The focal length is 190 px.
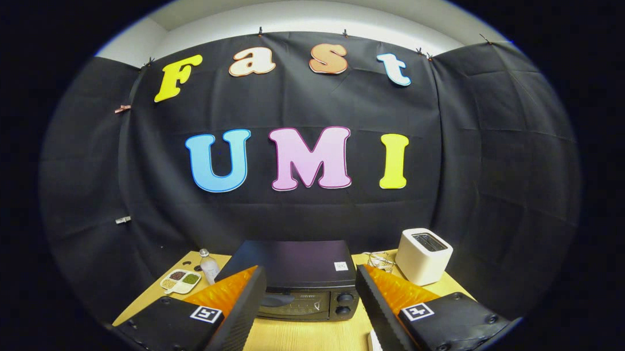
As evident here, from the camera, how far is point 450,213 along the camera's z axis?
0.85 metres

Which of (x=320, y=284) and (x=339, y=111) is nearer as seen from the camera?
(x=320, y=284)

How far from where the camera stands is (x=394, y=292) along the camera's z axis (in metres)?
0.08

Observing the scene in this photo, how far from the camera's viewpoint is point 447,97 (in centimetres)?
80.4

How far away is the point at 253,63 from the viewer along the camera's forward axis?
76.1cm

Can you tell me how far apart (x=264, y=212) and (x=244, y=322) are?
777 millimetres

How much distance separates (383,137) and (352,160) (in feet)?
0.68

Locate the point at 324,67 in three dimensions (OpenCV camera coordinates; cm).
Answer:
(6.3, -62.6, 79.6)

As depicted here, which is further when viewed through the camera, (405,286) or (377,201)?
(377,201)

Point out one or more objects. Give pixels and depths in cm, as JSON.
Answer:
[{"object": "compartment tray", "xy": [180, 282], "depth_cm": 45.7}, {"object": "toaster oven", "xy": [298, 282], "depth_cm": 32.9}, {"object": "white toaster", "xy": [423, 255], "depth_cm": 42.2}, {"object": "small bottle", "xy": [209, 265], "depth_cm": 43.9}]

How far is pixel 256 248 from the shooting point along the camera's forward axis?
0.48 metres

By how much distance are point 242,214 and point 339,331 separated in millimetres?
684

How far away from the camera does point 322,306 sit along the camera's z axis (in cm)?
31.5

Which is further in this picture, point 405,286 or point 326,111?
point 326,111

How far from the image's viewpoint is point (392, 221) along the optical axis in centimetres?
86.9

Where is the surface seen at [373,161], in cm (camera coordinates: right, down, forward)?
(28.4, -8.1, 84.3)

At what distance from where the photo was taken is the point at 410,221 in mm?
880

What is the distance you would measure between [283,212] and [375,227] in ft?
1.50
